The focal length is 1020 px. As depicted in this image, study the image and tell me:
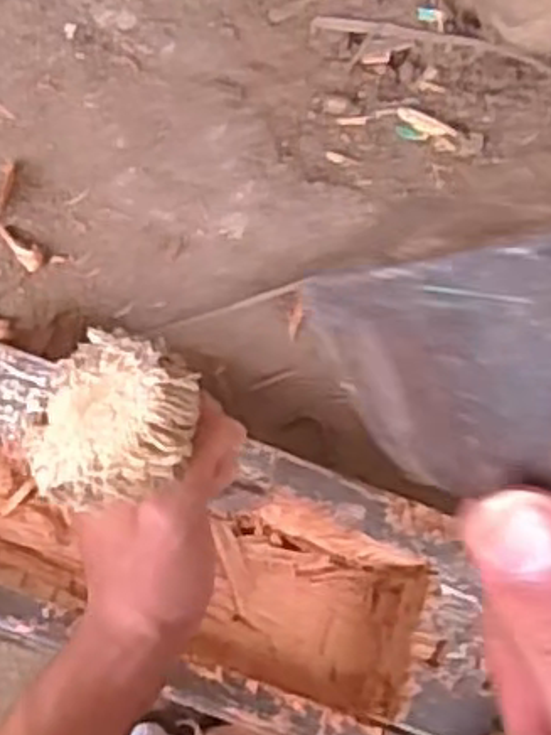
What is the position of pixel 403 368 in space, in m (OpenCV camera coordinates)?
(0.023, 0.000, 0.193)

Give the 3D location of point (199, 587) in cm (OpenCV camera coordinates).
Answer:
(-2.9, 8.2, 38.3)

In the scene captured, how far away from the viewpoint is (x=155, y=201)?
593mm

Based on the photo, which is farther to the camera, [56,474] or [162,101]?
[162,101]

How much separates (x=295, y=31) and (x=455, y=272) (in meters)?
0.511

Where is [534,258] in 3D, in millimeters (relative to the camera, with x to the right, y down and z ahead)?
(39, -16, 157)

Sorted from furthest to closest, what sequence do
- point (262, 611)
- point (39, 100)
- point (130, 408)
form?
1. point (39, 100)
2. point (262, 611)
3. point (130, 408)

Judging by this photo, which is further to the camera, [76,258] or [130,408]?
[76,258]

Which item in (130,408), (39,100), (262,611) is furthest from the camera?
(39,100)

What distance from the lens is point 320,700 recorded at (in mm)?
532

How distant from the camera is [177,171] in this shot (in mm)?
598

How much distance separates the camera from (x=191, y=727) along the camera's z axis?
548 mm

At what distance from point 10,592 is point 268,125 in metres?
0.312

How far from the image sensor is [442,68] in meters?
0.657

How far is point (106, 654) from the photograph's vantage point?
0.384 meters

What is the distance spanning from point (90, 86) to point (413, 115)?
0.661ft

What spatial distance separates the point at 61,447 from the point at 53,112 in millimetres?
310

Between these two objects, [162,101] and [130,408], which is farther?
[162,101]

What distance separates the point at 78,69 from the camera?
60.5 centimetres

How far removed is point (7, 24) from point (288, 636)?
389mm

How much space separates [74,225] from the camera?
58.7 centimetres

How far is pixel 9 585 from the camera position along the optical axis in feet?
1.654

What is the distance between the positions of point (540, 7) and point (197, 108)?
21.2 cm
